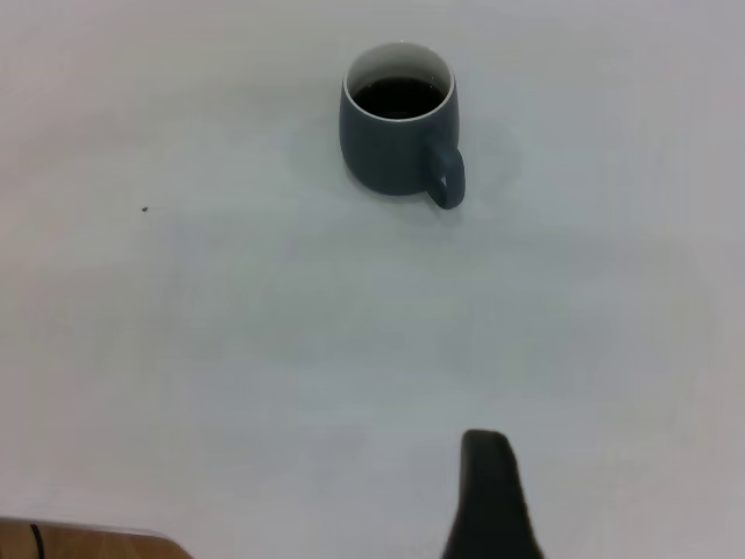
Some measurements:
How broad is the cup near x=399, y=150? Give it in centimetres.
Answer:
8.9 centimeters
